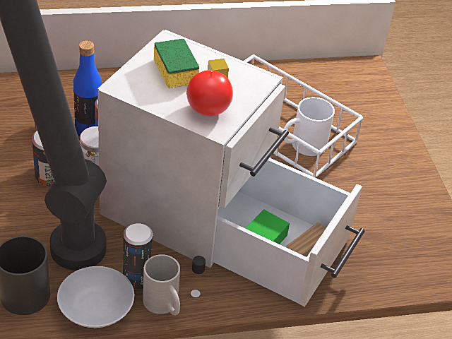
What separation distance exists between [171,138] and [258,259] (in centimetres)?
29.0

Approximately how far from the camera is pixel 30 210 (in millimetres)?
1869

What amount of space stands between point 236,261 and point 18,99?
2.263ft

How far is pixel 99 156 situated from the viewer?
177.3cm

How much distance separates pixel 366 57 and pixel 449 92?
1521 mm

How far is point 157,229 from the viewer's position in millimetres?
1813

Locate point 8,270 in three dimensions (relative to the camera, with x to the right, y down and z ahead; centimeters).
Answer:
(-40.1, 18.7, 171.1)

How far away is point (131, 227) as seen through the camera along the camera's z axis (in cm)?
167.9

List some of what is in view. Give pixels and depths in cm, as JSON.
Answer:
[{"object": "bowl", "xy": [95, 296], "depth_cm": 172.2}, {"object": "cap", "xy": [198, 265], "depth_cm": 176.9}]

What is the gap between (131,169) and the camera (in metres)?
1.742

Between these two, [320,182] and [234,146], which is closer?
[234,146]

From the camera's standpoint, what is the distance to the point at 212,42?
2242 millimetres

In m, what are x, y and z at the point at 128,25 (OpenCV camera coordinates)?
(-0.227, -0.337, 2.163)

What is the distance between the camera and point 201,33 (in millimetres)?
2218

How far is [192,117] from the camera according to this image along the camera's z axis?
5.324 ft

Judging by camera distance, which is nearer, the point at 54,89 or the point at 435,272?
the point at 54,89

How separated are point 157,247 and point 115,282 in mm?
129

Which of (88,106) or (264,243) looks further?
(88,106)
